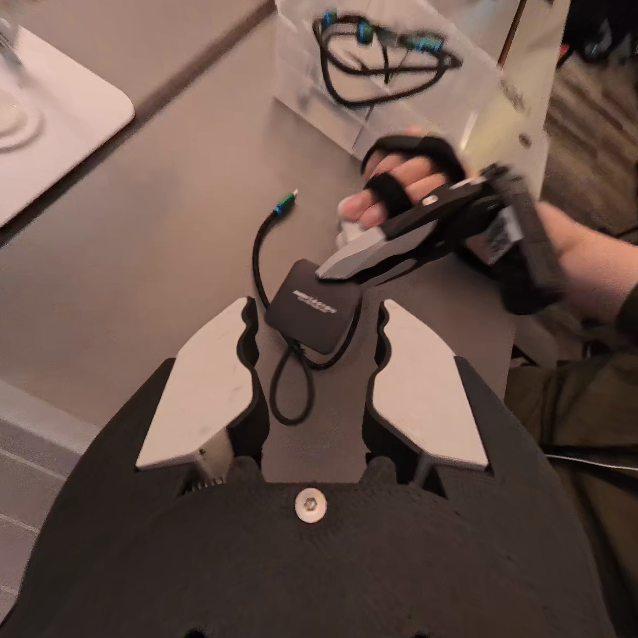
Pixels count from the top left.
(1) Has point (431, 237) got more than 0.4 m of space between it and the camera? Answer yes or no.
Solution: no
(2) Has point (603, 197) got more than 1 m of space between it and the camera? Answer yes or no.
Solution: yes
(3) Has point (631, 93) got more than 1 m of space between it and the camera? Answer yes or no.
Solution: yes
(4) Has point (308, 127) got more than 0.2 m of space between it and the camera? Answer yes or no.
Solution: yes
